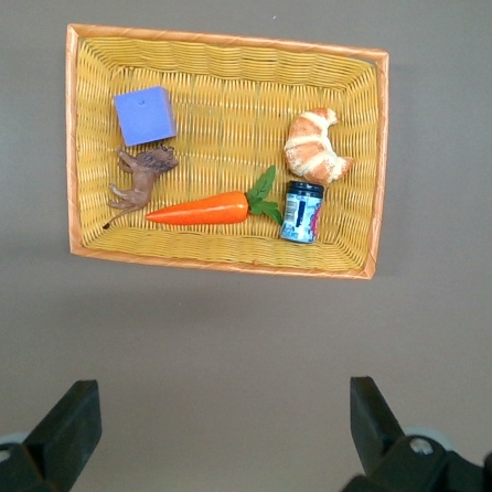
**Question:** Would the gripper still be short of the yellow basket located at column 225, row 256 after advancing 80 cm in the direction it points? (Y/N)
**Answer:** N

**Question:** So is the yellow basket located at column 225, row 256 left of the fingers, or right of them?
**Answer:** left

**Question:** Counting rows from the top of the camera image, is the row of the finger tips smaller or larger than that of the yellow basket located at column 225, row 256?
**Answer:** larger

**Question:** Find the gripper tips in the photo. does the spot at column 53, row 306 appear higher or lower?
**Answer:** higher

